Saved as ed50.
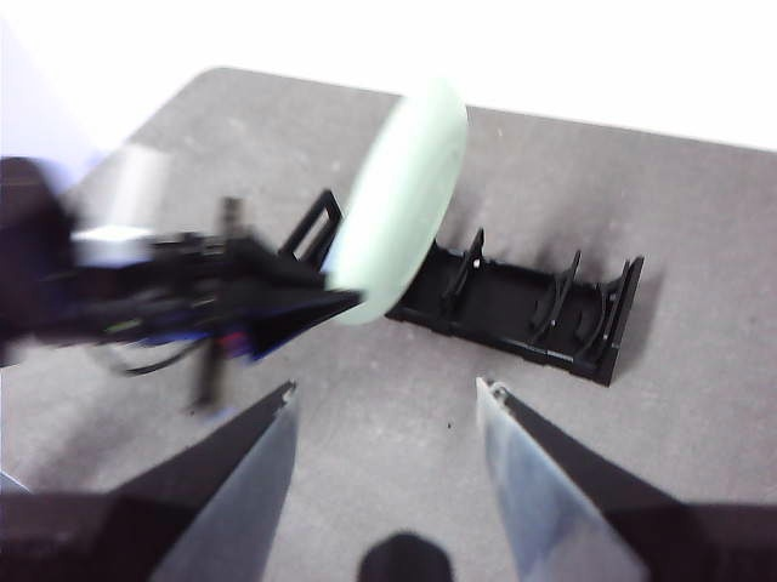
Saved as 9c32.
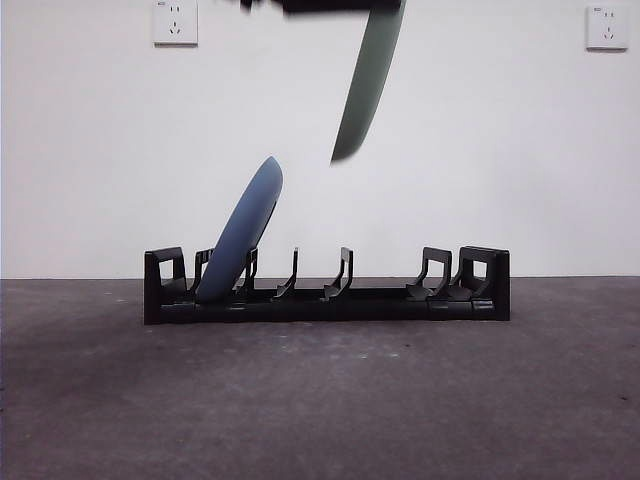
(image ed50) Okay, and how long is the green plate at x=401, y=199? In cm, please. 21 centimeters.
